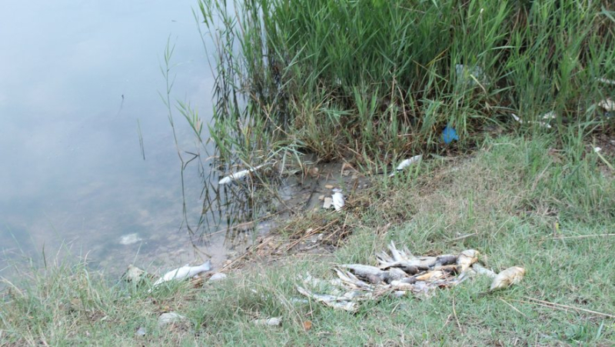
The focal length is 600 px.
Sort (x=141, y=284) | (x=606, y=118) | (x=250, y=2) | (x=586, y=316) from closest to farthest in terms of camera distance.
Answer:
(x=586, y=316) < (x=141, y=284) < (x=606, y=118) < (x=250, y=2)

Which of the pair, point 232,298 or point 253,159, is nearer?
point 232,298

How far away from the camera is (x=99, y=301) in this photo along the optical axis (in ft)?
7.90

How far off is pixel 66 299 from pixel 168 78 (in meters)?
2.63

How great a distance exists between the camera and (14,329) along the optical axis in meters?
2.25

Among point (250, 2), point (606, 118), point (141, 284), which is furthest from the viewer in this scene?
point (250, 2)

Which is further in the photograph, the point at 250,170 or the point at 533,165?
the point at 250,170

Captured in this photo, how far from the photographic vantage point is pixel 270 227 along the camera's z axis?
10.9 ft

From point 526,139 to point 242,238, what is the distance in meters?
1.66

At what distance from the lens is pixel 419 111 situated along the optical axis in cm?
366

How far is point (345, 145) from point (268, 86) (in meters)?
0.89

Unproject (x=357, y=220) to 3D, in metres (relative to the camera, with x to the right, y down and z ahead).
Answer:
(0.26, 0.24, 3.09)

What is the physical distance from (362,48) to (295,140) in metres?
0.68

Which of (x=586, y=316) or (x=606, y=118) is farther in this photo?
(x=606, y=118)

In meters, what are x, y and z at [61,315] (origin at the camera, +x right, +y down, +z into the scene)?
(-0.95, 0.55, 2.32)

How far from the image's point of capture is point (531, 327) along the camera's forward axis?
206cm

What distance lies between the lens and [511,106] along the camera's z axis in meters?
3.66

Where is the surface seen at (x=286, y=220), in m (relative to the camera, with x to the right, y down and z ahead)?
(-0.12, 0.26, 3.32)

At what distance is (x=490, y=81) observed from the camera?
3.58 m

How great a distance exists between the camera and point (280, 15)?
3861 millimetres

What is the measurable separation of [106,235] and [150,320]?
1.20 metres

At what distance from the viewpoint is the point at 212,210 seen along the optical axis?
3592mm

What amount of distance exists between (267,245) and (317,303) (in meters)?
0.87
